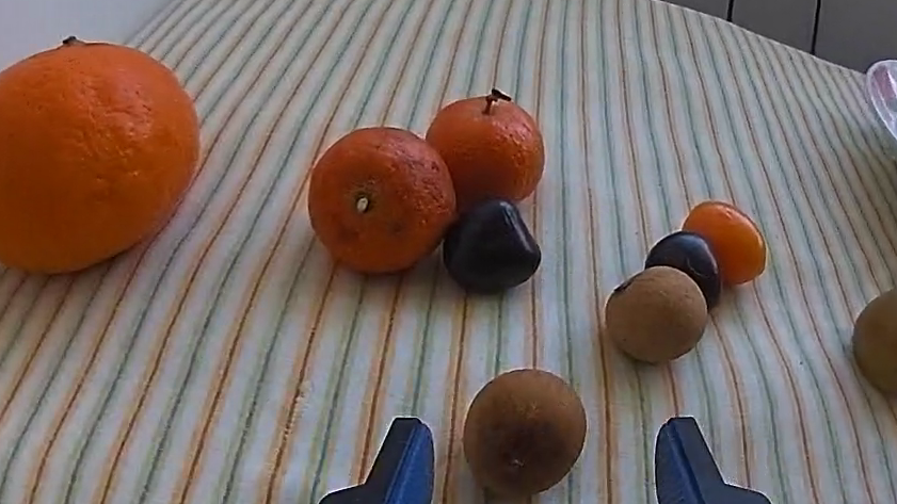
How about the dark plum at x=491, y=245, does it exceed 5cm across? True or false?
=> false
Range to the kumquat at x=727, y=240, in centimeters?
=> The depth is 19.4cm.
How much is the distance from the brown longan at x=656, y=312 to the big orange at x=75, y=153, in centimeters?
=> That's roughly 14.7cm.
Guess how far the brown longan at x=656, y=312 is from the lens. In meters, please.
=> I'd say 0.160m.
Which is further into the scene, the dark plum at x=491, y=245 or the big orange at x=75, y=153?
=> the dark plum
